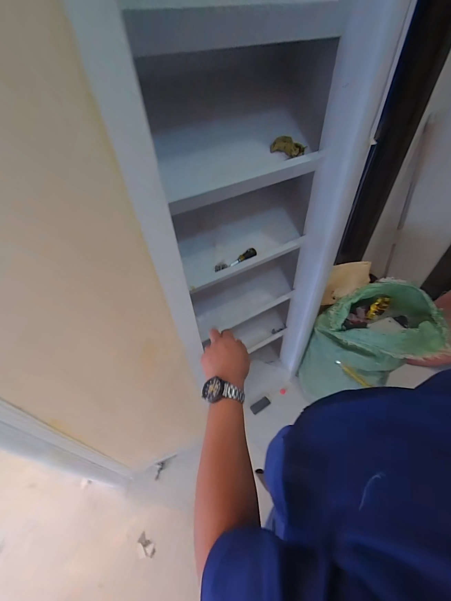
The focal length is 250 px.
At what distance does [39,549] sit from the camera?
1058mm

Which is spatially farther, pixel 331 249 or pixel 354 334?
pixel 354 334

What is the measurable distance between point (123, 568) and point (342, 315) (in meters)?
1.349

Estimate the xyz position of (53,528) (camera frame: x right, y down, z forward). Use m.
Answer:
(-0.764, 1.014, 1.103)

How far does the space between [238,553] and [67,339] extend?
0.471 meters

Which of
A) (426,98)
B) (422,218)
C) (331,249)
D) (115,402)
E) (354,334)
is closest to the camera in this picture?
(115,402)

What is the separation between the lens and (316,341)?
49.12 inches

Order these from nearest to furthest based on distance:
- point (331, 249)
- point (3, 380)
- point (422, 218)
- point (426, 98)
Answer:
point (3, 380)
point (331, 249)
point (426, 98)
point (422, 218)

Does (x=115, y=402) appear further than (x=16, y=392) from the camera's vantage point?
Yes

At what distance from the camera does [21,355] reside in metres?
0.475

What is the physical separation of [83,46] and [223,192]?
370 millimetres

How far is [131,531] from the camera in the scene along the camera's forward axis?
1.048 metres

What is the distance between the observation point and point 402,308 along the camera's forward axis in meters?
1.115

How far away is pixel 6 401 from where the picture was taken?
0.514 metres

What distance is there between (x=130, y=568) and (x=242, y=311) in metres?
1.106

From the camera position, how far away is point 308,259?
0.927 metres

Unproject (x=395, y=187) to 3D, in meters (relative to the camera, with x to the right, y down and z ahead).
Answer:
(1.095, -0.728, 1.593)

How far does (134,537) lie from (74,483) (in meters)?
0.390

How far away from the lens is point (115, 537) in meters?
1.050

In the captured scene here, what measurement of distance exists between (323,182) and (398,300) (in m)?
0.721

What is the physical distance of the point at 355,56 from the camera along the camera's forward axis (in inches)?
23.44

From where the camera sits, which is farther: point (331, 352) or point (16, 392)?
point (331, 352)

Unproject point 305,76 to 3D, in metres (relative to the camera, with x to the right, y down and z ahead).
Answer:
(0.197, -0.550, 0.608)
